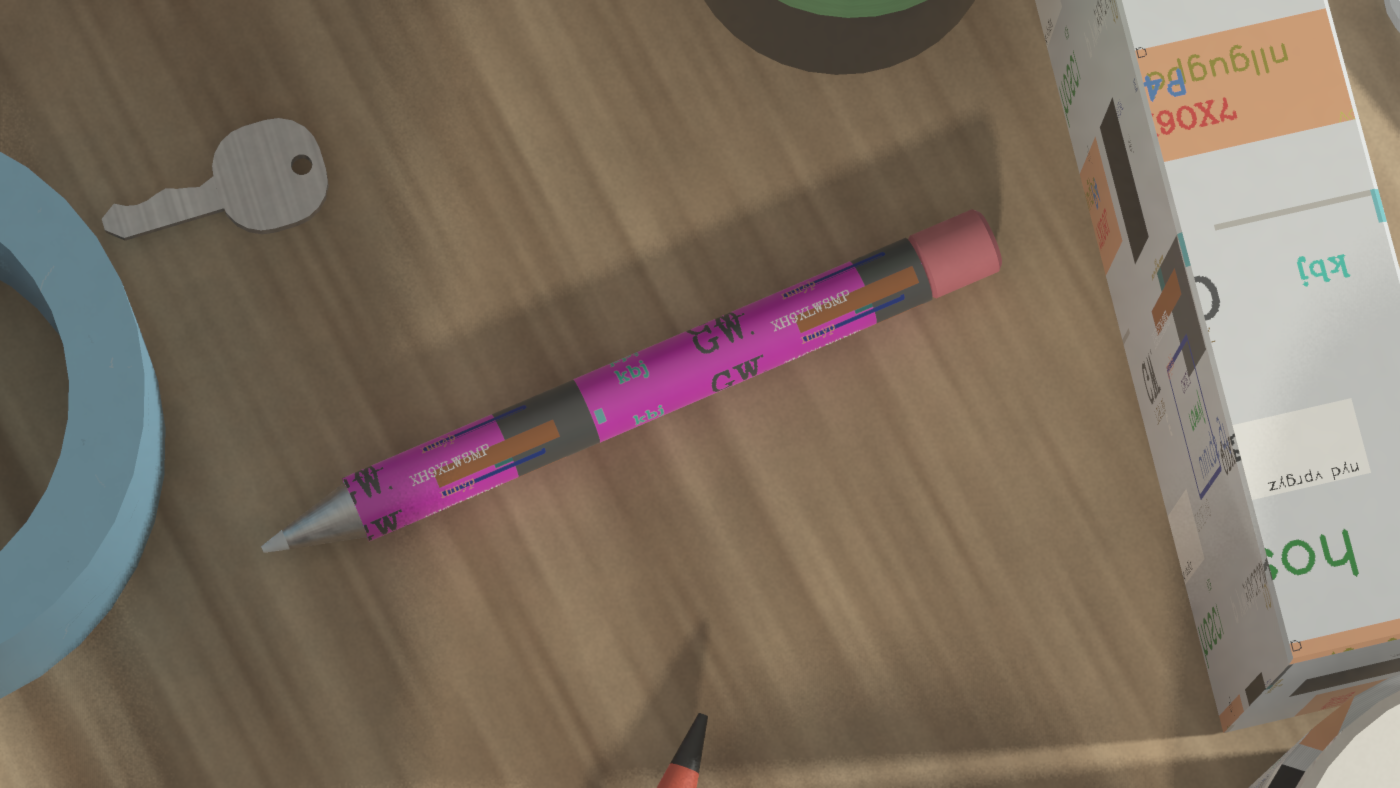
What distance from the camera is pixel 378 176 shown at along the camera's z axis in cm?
95.3

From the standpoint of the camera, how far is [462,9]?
96.0 centimetres

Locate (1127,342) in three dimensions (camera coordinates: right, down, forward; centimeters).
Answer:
(7.9, -1.0, 94.4)

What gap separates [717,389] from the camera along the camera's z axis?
939mm

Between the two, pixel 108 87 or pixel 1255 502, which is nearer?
pixel 1255 502

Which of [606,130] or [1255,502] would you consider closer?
[1255,502]

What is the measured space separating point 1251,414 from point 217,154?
21.0 centimetres

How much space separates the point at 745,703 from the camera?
93.5 cm

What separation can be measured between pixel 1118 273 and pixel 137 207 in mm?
183

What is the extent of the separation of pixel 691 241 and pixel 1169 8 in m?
0.120

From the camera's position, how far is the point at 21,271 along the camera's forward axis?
91.2cm

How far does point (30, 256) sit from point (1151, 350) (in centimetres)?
20.2

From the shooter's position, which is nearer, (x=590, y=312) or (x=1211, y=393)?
(x=1211, y=393)

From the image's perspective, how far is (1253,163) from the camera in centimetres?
86.7

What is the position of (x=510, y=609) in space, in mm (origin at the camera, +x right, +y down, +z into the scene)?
(-35, 40, 937)

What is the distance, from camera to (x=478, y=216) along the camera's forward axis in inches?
37.48

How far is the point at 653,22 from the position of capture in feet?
3.151

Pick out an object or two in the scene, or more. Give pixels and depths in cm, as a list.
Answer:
- marker (649,383): 93.4 cm
